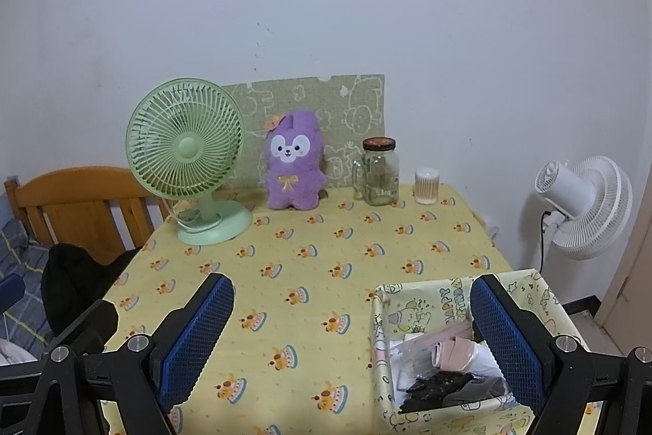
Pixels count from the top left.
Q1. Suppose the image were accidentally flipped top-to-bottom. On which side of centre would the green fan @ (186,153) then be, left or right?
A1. left

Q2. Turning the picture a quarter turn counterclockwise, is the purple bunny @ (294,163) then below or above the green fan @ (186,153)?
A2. above

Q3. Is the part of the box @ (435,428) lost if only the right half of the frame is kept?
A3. no

